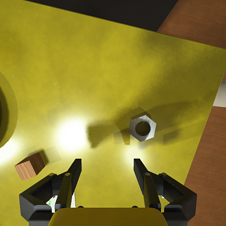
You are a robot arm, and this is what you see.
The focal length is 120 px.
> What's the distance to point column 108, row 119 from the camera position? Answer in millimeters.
About 182mm.
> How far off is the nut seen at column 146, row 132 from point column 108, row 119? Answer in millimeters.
About 56mm.
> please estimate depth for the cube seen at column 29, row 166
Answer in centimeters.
About 16.5cm.
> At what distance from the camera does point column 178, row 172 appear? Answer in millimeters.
About 195mm.
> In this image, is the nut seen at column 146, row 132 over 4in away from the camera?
Yes.
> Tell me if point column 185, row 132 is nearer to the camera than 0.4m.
Yes.
